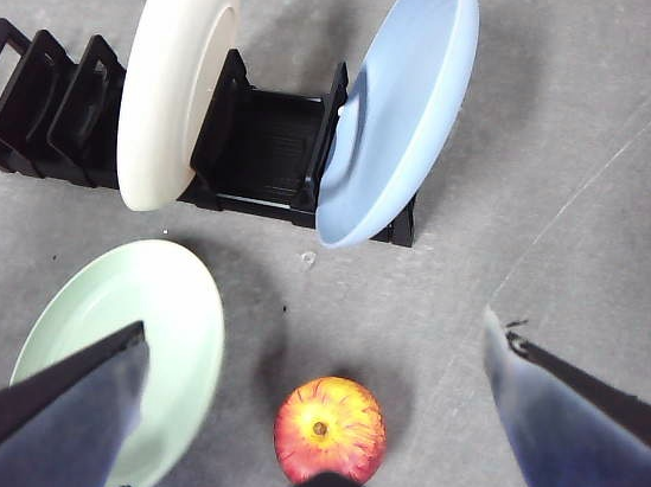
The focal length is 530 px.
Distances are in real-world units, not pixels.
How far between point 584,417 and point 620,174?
0.37m

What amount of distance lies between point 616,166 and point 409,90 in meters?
0.18

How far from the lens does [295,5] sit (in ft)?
1.70

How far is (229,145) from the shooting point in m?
0.46

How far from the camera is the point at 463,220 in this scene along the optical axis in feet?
1.37

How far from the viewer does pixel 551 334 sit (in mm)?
381

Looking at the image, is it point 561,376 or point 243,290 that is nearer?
point 561,376

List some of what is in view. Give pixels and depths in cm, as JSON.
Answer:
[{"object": "cream-white plate", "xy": [174, 75], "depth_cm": 29.9}, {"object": "blue plate", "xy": [400, 103], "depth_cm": 37.7}, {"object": "rack", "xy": [269, 157], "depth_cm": 46.1}, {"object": "apple", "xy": [330, 430], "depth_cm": 32.8}]

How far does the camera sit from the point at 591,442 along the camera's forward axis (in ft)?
0.30

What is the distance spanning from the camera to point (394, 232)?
40.3cm

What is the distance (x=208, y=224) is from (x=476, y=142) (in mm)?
234

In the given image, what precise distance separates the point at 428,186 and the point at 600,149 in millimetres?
133

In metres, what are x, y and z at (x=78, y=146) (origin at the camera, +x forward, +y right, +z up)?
(0.457, -0.211, 0.084)

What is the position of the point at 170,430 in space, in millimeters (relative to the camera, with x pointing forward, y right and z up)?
(376, -108, -131)

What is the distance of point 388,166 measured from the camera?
34.4cm

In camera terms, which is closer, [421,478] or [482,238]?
[421,478]

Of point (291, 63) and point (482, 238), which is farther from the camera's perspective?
point (291, 63)

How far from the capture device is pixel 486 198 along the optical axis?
42.0 cm
